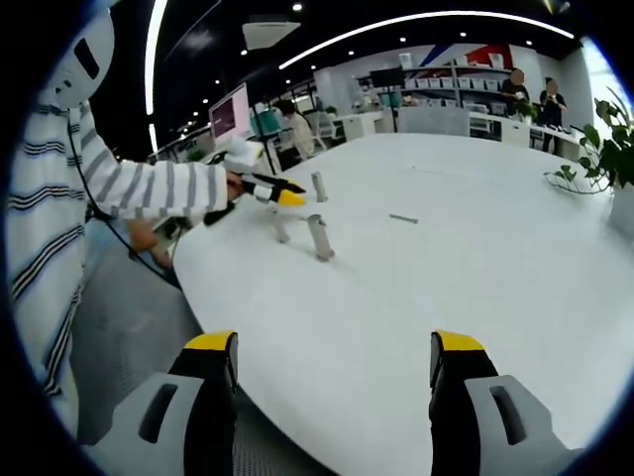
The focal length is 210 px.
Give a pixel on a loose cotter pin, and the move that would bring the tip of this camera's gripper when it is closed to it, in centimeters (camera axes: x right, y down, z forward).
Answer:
(403,217), offset (12.2, -10.1, 20.4)

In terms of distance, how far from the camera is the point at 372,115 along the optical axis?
3.231 m

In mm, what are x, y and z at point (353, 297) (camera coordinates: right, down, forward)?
(29, 62, 229)

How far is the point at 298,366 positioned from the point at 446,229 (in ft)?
0.886

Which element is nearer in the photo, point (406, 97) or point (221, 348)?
point (221, 348)

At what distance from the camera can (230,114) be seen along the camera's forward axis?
74.6cm

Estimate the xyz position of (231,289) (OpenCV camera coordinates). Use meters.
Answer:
(-0.145, 0.071, 0.287)

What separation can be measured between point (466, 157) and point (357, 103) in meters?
5.173

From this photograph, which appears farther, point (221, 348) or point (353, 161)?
point (353, 161)

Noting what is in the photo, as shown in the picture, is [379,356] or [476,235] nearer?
[379,356]

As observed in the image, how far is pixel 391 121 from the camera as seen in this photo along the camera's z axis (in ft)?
11.246

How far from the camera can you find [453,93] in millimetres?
3229

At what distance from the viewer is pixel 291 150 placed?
7.710 ft

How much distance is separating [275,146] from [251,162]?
2.150 metres

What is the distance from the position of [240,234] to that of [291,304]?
0.254m

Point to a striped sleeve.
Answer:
(149, 188)

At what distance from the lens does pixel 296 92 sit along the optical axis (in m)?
4.714

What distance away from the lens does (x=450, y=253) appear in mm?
241

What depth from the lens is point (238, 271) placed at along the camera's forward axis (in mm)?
321
